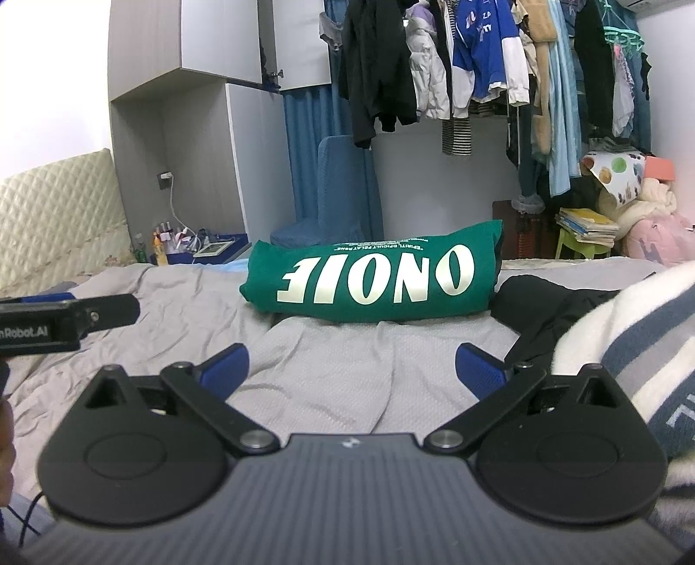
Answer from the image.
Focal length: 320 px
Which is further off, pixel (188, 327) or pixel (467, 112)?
Pixel (467, 112) is further away.

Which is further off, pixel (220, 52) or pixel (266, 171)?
Pixel (266, 171) is further away.

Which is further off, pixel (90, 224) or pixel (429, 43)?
Pixel (429, 43) is further away.

